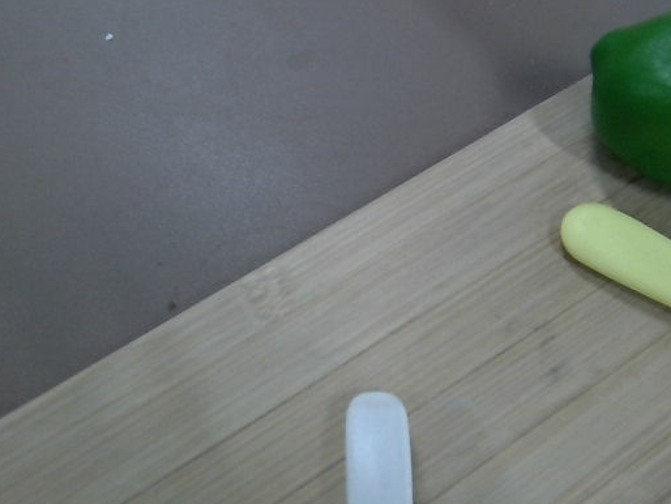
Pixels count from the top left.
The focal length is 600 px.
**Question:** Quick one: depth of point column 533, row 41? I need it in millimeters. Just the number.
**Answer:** 250

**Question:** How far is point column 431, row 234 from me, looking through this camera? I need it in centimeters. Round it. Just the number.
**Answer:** 20

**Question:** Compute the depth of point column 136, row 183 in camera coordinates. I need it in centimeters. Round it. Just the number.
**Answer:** 23

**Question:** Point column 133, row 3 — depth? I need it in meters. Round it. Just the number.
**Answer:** 0.26

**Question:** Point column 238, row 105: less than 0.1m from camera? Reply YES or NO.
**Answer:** NO.

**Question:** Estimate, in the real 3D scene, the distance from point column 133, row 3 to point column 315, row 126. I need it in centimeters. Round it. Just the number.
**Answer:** 10

